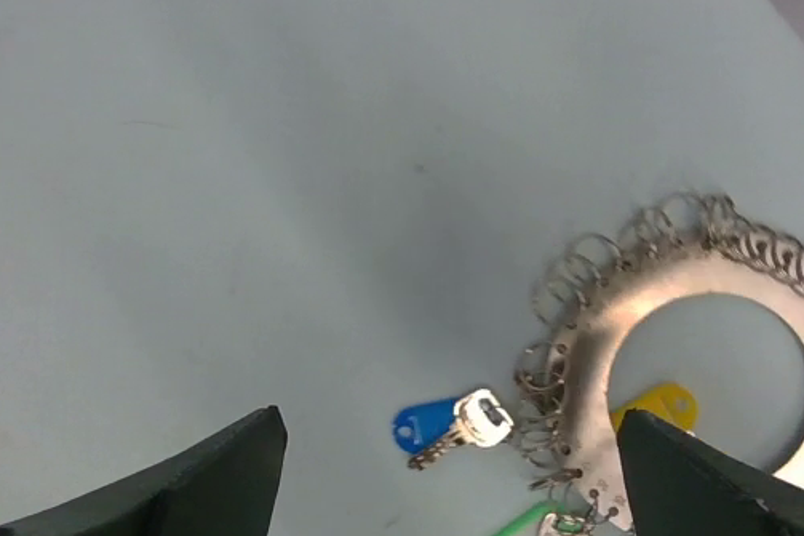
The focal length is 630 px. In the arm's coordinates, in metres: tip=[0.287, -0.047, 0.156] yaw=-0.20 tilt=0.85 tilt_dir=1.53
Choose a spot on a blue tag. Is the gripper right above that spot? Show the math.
Blue tag: pixel (419, 424)
Spot straight below the gripper: (511, 373)
Offset right in the image ≈ -0.043 m
Offset up in the image ≈ -0.025 m
Image right, in the arm's axes = (cos(yaw), sin(yaw)) = (cos(-0.20), sin(-0.20)) = (0.980, -0.199)
Image up, in the arm's axes = (-sin(yaw), cos(yaw)) = (0.199, 0.980)
Move = offset right × image right + offset up × image up = -0.043 × (0.980, -0.199) + (-0.025) × (0.199, 0.980) = (-0.047, -0.016) m
Target = tip + move = (0.287, -0.047) + (-0.047, -0.016) = (0.240, -0.063) m
Distance to move = √((-0.047)² + (-0.016)²) = 0.050 m
Lined up (within 0.02 m)? 0.050 ≥ 0.02, so no
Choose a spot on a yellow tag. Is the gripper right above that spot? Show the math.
Yellow tag: pixel (667, 400)
Spot straight below the gripper: (511, 373)
Offset right in the image ≈ 0.069 m
Offset up in the image ≈ -0.012 m
Image right, in the arm's axes = (cos(yaw), sin(yaw)) = (cos(-0.20), sin(-0.20)) = (0.980, -0.199)
Image up, in the arm's axes = (-sin(yaw), cos(yaw)) = (0.199, 0.980)
Move = offset right × image right + offset up × image up = 0.069 × (0.980, -0.199) + (-0.012) × (0.199, 0.980) = (0.065, -0.025) m
Target = tip + move = (0.287, -0.047) + (0.065, -0.025) = (0.352, -0.072) m
Distance to move = √(0.065² + (-0.025)²) = 0.070 m
Lined up (within 0.02 m)? 0.070 ≥ 0.02, so no
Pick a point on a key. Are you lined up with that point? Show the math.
Key: pixel (565, 533)
Spot straight below the gripper: (511, 373)
Offset right in the image ≈ 0.024 m
Offset up in the image ≈ -0.076 m
Image right, in the arm's axes = (cos(yaw), sin(yaw)) = (cos(-0.20), sin(-0.20)) = (0.980, -0.199)
Image up, in the arm's axes = (-sin(yaw), cos(yaw)) = (0.199, 0.980)
Move = offset right × image right + offset up × image up = 0.024 × (0.980, -0.199) + (-0.076) × (0.199, 0.980) = (0.008, -0.079) m
Target = tip + move = (0.287, -0.047) + (0.008, -0.079) = (0.295, -0.126) m
Distance to move = √(0.008² + (-0.079)²) = 0.079 m
Lined up (within 0.02 m)? 0.079 ≥ 0.02, so no
